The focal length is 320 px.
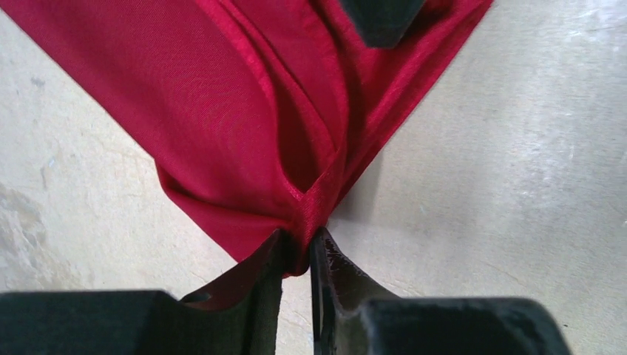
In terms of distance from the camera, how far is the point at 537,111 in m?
0.12

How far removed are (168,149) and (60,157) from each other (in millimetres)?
102

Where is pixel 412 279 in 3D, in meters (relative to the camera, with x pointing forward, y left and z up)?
(0.161, -0.048, -0.050)

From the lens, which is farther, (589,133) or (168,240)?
(168,240)

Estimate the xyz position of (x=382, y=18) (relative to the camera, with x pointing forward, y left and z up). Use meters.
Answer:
(0.101, -0.021, 0.052)

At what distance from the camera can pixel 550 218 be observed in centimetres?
13.1

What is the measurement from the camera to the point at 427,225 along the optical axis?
0.15 m

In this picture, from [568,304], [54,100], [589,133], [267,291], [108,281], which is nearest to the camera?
[267,291]

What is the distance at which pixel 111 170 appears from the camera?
198 millimetres

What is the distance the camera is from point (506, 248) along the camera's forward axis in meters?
0.14

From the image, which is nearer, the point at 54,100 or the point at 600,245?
the point at 600,245

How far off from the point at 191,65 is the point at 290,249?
0.316 ft

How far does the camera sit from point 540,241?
0.445ft

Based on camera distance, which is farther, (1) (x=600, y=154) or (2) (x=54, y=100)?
(2) (x=54, y=100)

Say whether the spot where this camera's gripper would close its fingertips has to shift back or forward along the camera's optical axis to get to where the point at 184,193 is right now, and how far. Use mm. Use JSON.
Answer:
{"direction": "forward", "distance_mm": 24}

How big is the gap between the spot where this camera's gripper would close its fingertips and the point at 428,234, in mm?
60

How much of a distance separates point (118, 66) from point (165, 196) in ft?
0.25

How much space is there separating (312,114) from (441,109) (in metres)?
0.05

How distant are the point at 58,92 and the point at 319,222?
0.580 feet

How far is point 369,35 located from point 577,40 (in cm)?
7.2

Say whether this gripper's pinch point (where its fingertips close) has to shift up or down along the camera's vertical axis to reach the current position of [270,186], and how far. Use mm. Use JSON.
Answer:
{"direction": "up", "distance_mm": 22}

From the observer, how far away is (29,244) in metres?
0.26

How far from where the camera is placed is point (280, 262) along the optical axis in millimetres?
106

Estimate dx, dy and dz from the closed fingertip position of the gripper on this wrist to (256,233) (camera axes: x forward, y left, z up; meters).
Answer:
(0.007, 0.022, -0.001)

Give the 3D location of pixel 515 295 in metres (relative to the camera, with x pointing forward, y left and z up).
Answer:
(0.148, -0.093, -0.054)

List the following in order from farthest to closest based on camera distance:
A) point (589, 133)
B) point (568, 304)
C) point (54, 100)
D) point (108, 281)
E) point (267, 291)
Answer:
point (108, 281) > point (54, 100) > point (568, 304) > point (589, 133) > point (267, 291)

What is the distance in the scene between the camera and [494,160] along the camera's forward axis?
0.13 metres
